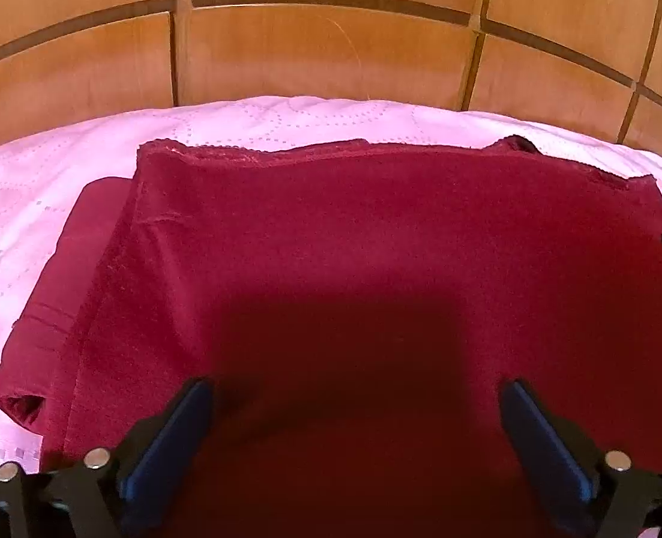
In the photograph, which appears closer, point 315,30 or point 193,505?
point 193,505

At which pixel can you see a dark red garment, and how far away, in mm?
[386, 271], 150 mm

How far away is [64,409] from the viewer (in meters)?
0.097

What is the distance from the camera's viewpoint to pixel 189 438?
0.094m

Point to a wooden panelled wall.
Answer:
(332, 1)

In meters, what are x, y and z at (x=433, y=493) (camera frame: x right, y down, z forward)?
(0.032, 0.071, 0.099)

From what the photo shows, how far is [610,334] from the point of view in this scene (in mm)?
137

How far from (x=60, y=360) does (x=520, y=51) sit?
0.600 m

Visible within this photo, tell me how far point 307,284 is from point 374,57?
389 millimetres

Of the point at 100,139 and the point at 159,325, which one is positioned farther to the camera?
the point at 100,139

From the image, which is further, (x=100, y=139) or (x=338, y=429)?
(x=100, y=139)

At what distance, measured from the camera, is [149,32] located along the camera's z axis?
0.335 m

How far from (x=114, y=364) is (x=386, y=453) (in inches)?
3.92

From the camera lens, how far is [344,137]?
0.311 m

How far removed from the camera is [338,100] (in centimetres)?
38.2

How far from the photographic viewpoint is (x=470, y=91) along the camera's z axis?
1.506ft

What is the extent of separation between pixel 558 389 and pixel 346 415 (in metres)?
0.086

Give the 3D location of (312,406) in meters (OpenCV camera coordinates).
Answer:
(-0.006, 0.045, 0.115)

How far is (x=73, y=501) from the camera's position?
50 mm
